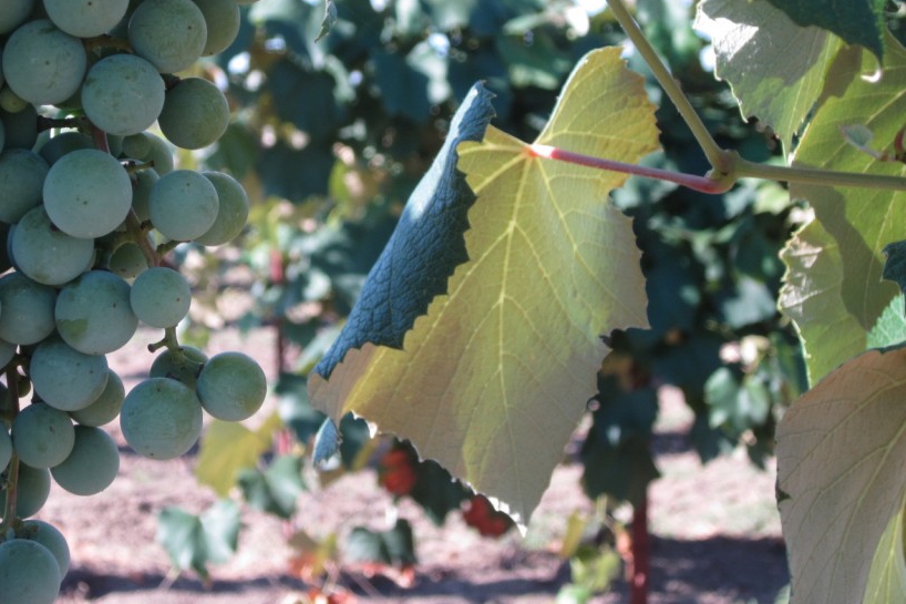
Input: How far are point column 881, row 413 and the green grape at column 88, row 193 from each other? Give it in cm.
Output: 17.5 centimeters
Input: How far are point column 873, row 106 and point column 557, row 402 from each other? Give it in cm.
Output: 9.5 centimeters
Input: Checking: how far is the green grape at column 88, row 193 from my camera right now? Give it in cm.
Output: 26.2 centimeters
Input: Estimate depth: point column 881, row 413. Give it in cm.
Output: 34.8 centimeters
